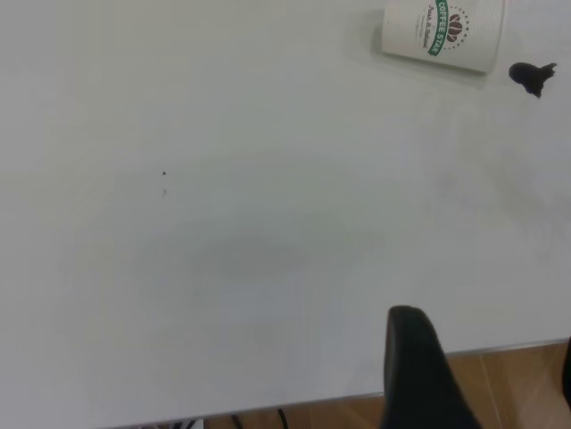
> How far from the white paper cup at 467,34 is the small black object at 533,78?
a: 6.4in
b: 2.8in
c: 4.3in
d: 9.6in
c
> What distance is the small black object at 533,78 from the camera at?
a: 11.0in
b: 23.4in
b
